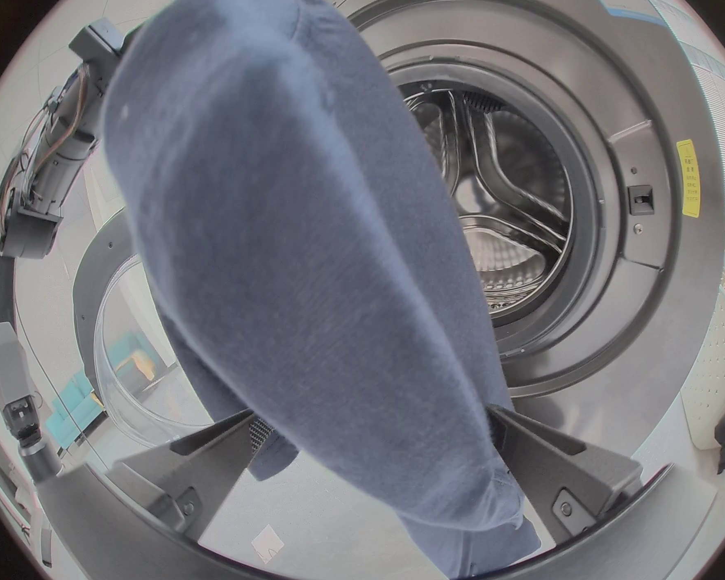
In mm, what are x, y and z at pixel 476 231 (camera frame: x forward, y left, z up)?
(424, -249, 131)

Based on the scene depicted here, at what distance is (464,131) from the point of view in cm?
32.7

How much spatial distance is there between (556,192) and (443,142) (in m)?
0.247

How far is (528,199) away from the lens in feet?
1.062

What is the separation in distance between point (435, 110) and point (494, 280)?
15.47 inches

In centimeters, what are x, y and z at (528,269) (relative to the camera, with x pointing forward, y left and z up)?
(38.2, -35.7, 4.7)

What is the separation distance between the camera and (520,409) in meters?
0.209

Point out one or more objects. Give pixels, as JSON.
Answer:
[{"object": "blue cloth", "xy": [305, 271]}]

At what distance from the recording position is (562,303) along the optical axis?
139mm

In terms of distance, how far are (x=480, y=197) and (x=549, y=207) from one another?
0.471 feet

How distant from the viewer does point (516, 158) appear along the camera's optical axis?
30.6 cm

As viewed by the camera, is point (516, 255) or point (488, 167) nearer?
point (488, 167)

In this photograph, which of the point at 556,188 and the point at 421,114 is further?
the point at 421,114

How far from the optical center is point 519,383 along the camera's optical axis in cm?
20.4

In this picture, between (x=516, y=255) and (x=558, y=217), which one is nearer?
(x=558, y=217)

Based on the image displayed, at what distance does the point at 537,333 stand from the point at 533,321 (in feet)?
0.040

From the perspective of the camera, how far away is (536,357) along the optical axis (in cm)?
17.8

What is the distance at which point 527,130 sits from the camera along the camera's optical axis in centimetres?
27.2
